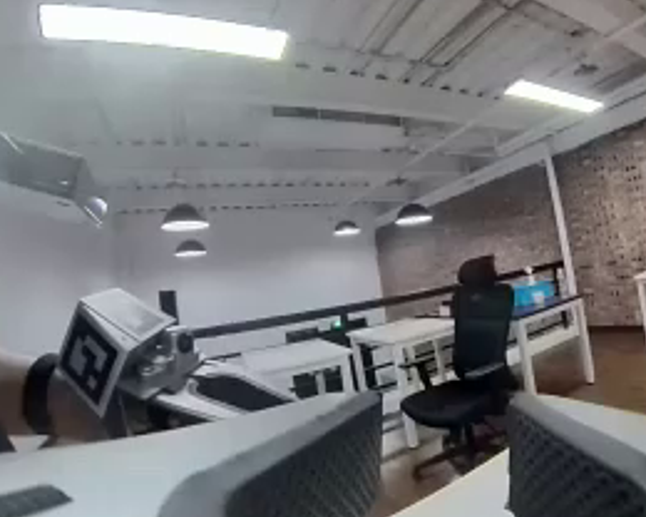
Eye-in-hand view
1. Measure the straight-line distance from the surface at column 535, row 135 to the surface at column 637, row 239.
Straight line: 180 centimetres.
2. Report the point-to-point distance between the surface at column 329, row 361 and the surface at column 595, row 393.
It comes to 199 centimetres.
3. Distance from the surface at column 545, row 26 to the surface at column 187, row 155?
The distance is about 408 centimetres.
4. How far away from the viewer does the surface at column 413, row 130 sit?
421 centimetres, roughly.
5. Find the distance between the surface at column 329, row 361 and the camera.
Roughly 226 centimetres from the viewpoint.
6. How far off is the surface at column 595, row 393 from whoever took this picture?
The surface at column 595, row 393 sits about 229 centimetres away.
